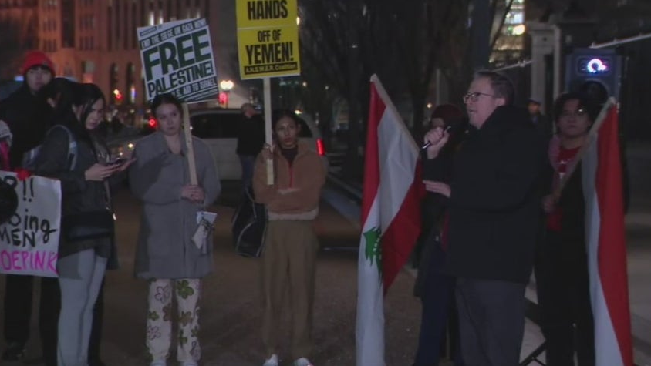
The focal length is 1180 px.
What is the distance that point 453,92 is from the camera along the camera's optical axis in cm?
2576

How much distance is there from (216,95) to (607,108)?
3.57m

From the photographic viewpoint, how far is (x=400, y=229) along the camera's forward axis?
23.4 feet

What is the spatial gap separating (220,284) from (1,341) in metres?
3.57

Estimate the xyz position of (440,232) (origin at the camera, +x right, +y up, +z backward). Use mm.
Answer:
(723, -312, -7478)

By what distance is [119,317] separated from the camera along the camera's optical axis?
33.7ft

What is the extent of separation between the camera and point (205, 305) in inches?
431

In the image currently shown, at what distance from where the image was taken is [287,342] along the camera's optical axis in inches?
363

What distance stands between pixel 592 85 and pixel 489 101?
2996 mm

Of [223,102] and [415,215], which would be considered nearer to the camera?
[415,215]

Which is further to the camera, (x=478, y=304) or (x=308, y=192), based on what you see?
(x=308, y=192)

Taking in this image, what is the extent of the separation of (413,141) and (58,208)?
217cm

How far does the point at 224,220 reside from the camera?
1956 cm

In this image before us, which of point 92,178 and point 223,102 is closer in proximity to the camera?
point 92,178

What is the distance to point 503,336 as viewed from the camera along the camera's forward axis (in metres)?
5.81

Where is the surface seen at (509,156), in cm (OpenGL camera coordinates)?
(87, 13, -564)

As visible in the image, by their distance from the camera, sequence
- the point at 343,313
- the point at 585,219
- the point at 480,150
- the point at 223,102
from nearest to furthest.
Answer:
the point at 480,150, the point at 585,219, the point at 343,313, the point at 223,102

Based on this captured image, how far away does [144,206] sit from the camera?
26.9 feet

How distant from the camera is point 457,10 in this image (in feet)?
85.1

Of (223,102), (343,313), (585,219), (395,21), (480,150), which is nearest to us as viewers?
(480,150)

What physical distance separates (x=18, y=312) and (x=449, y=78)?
21.7 m

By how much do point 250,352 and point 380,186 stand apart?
91.6 inches

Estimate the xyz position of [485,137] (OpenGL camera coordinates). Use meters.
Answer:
(0.77, 0.22, -5.71)
